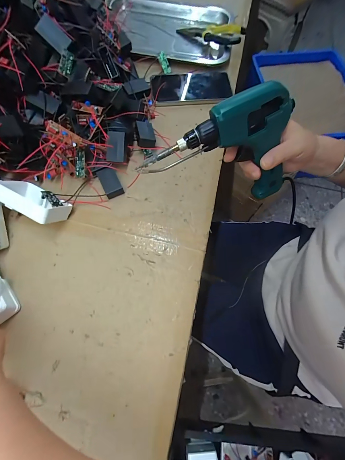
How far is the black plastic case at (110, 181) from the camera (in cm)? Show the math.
Edge pixels: (103, 167), (117, 196)
Physical size parallel to the image plane: about 5.2 cm
Apparent size = sqrt((117 - 103)^2 + (196 - 167)^2) = 32 px
Focal length: about 220 px
Depth = focal length * physical size / apparent size = 220 * 5.2 / 32 = 35.8 cm
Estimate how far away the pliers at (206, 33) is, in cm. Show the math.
Edge pixels: (176, 32), (245, 32)
Physical size parallel to the image plane: about 15.8 cm
Apparent size = 245 - 176 = 69 px
Depth = focal length * physical size / apparent size = 220 * 15.8 / 69 = 50.4 cm
